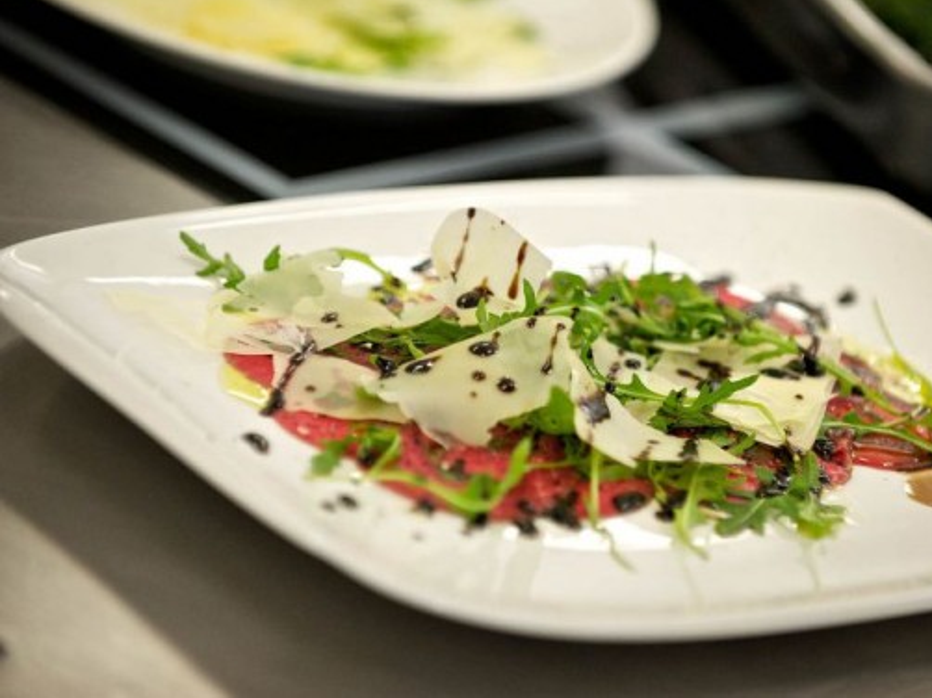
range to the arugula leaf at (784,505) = 19 in
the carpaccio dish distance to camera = 19 in
